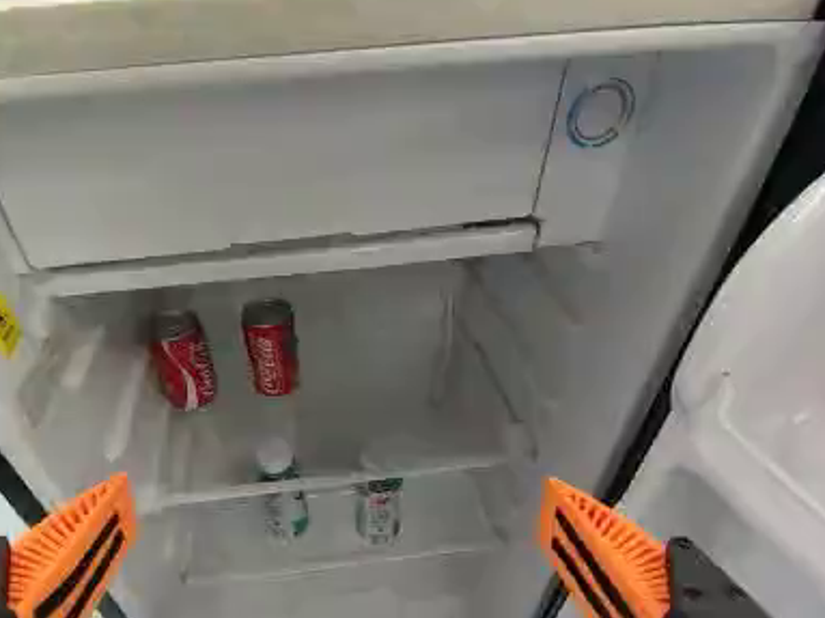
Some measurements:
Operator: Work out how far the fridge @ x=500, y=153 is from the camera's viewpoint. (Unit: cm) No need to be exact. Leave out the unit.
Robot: 31
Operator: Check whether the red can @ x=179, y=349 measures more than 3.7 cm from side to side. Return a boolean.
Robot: True
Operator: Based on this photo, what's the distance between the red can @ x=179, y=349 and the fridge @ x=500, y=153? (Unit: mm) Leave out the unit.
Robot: 364
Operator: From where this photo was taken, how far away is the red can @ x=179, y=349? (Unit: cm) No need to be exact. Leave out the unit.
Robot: 54
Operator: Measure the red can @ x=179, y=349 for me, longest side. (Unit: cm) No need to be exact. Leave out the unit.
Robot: 11
